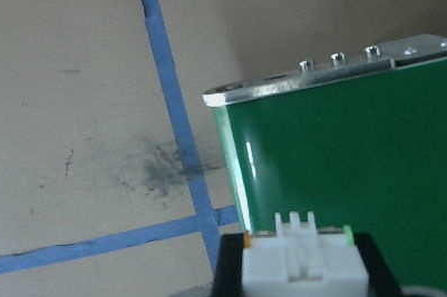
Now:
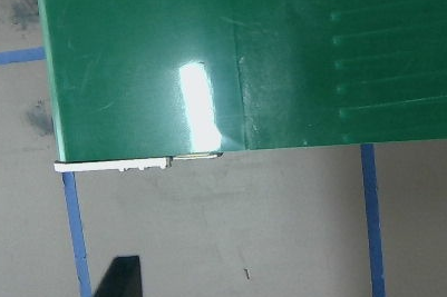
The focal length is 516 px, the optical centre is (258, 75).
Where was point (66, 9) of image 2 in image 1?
[280, 201]
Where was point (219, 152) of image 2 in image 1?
out of view
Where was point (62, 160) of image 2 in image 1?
out of view
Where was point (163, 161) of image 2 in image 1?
out of view
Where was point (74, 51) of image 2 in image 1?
hidden
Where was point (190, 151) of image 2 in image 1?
out of view
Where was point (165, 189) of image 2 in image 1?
out of view
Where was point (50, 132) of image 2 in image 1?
out of view
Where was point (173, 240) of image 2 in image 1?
out of view
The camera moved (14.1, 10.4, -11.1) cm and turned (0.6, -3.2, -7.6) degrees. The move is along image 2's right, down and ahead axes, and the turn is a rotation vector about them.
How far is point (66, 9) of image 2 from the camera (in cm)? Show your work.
In image 1: (280, 201)
Lens distortion: small
With the camera's turn undone = (280, 201) rotated by (-0.6, 3.2, 7.6) degrees = (292, 211)
Parallax in x = 292 − 66 = 226 px
Pixels from centre = 292 − 258 = 34 px
Depth = (focal length × move right − pixels from centre × move ahead) ÷ parallax = (516 × 14.1 − 34 × (-11.1)) ÷ 226 = (7275.6 − (-377.4)) ÷ 226 = 7653 ÷ 226 = 33.9 cm
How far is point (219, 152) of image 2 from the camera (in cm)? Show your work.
In image 1: out of view, so can't triangulate
Estimated depth ≈ 34.3 cm
